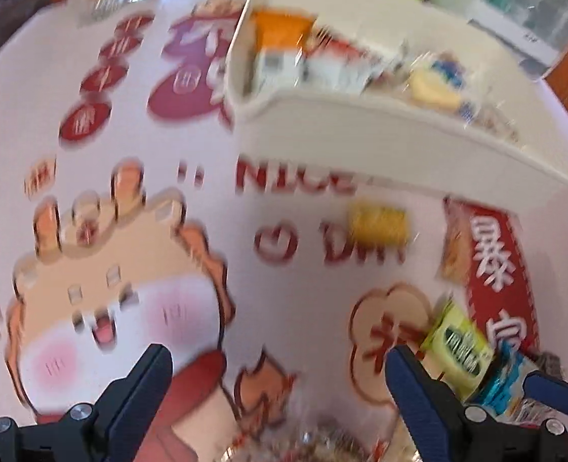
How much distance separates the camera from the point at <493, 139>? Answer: Approximately 0.170 meters
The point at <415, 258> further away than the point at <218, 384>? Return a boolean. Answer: True
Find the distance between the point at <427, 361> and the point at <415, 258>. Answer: Approximately 0.078 meters
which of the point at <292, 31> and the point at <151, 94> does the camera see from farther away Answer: The point at <151, 94>
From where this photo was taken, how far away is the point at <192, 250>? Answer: Approximately 0.199 meters
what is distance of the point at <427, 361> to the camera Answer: Approximately 0.188 meters
